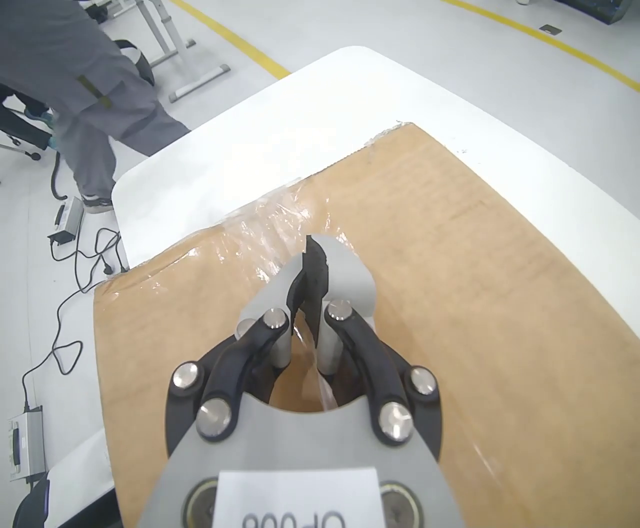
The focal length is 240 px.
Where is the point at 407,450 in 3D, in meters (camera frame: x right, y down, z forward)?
(0.023, 0.044, 0.052)

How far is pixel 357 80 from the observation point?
0.432 m

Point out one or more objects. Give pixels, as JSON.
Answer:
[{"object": "box", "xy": [474, 259]}, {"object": "tape", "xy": [261, 224]}]

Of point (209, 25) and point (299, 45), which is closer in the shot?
point (299, 45)

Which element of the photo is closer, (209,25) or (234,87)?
(234,87)

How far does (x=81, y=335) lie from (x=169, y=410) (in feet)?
4.557

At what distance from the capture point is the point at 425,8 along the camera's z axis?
1567mm

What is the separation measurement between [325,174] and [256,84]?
5.825ft

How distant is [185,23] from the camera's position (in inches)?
83.10

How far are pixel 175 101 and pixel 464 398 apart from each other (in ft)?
6.894

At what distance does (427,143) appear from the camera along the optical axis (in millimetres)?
145

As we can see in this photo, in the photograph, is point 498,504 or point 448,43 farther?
point 448,43

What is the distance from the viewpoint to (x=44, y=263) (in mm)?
1225

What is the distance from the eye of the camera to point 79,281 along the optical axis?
3.728ft

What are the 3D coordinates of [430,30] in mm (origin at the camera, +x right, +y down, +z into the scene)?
(823, -1525, 1454)

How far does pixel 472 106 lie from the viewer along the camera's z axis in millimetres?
356

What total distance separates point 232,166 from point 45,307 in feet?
4.676

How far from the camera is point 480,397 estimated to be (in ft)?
0.295
